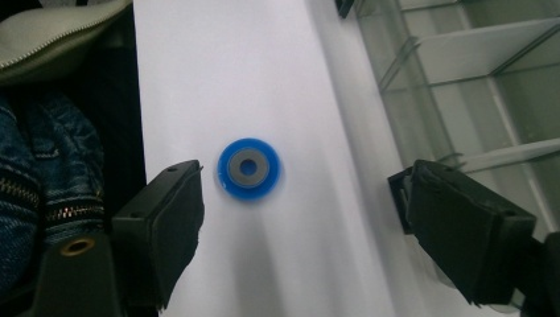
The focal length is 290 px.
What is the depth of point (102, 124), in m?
0.223
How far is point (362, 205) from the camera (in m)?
0.135
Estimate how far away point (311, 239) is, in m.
0.130
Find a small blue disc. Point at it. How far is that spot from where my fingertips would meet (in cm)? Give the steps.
Where the fingertips would meet: at (302, 175), depth ≈ 11.2 cm
Small blue disc: at (250, 161), depth ≈ 13.1 cm
Ahead = object depth − fingertip depth = 13.1 − 11.2 = 1.9 cm
Right of the fingertips ≈ -2.2 cm
Down from the fingertips ≈ -0.5 cm
Distance = √(ahead² + right² + down²) = √(1.9² + (-2.2)² + (-0.5)²) = 2.9 cm
